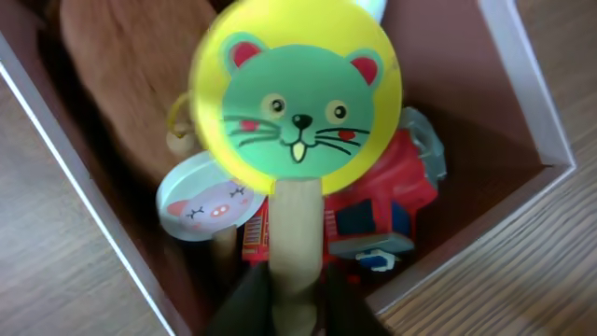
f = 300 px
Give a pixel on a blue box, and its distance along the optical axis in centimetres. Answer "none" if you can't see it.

none

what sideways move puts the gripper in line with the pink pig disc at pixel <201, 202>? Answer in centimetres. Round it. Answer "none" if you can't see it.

left 4

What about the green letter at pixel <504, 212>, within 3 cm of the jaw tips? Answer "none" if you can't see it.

none

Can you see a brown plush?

yes

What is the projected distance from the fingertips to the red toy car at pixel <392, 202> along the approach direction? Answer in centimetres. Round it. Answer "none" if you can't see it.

4

